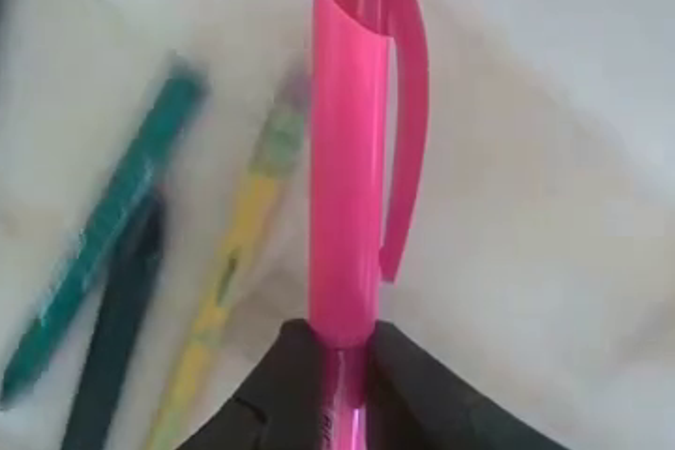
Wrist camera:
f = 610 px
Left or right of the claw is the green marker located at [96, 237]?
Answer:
left
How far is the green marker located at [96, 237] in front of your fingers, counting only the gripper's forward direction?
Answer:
29 mm
